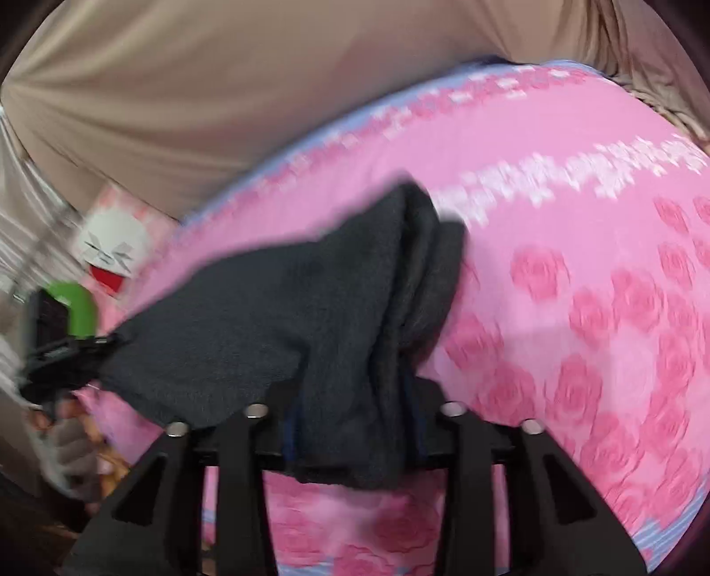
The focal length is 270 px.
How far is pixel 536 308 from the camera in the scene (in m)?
0.12

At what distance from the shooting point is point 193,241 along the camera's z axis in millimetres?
537

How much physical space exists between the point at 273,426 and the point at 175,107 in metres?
0.62

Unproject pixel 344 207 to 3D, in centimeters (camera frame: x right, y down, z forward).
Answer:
(-0.9, -8.2, 26.8)

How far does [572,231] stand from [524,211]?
38 millimetres

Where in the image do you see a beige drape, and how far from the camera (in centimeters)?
(231,93), 37.7 centimeters

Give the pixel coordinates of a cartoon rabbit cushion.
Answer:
(111, 253)

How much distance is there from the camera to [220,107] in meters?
0.40

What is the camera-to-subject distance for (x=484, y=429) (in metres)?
0.06

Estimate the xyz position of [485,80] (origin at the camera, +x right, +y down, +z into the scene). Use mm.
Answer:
(221, -346, 313)

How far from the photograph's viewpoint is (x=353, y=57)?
342 millimetres

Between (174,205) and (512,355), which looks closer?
(512,355)

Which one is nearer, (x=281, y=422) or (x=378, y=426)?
(x=281, y=422)

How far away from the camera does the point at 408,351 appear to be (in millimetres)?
127

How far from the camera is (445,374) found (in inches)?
4.93

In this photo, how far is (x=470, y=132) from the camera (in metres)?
0.25

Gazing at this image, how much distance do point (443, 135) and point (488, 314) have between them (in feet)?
0.78

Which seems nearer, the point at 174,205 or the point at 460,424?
the point at 460,424

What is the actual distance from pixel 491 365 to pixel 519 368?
1.5cm
